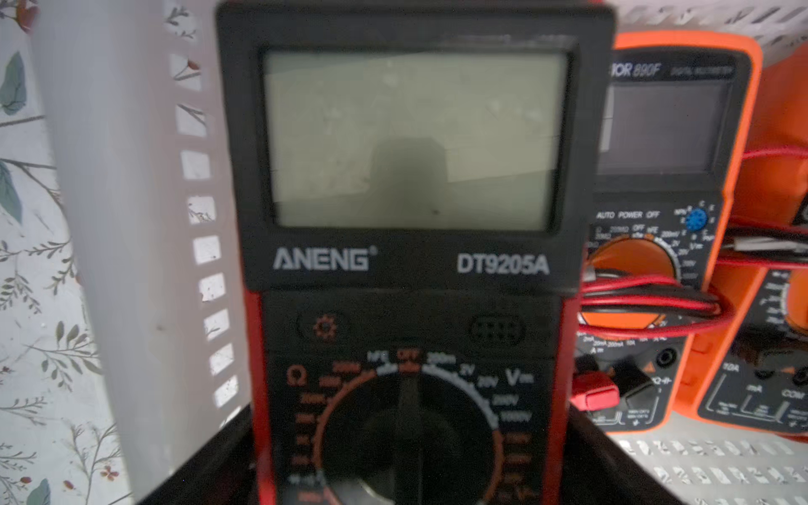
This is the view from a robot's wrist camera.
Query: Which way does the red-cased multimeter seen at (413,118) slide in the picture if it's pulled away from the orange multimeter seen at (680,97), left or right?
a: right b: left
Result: b
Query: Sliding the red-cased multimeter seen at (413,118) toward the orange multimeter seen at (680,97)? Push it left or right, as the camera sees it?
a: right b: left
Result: a
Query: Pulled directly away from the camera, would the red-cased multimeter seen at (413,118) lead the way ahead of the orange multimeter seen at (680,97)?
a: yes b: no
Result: b
